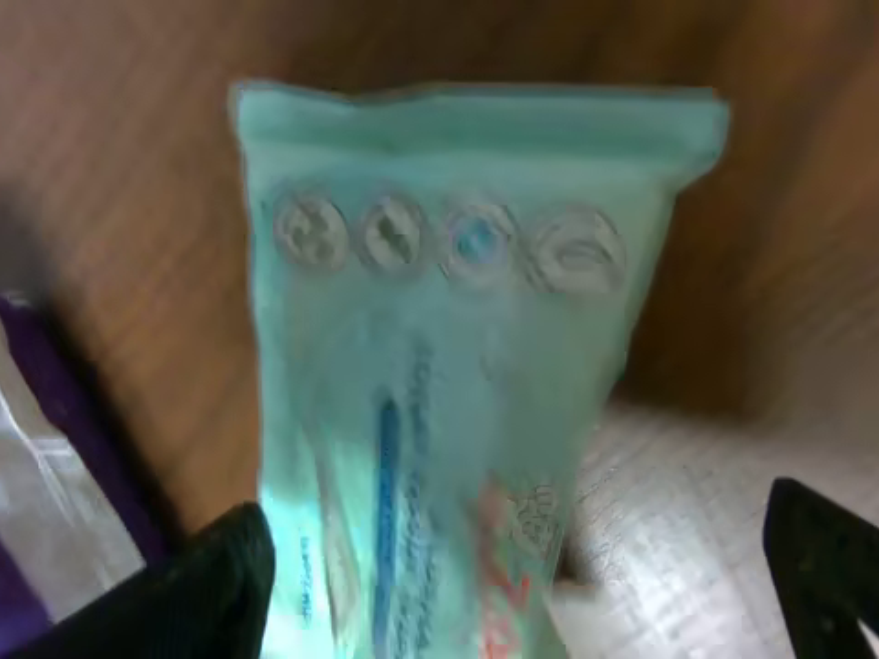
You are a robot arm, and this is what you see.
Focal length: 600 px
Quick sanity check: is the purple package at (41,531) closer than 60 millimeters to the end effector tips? no
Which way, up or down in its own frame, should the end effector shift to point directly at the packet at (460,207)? up
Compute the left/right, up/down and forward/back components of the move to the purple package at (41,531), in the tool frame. left: 100 millimeters, down: 22 millimeters, forward: 25 millimeters
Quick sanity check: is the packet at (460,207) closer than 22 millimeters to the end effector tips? no
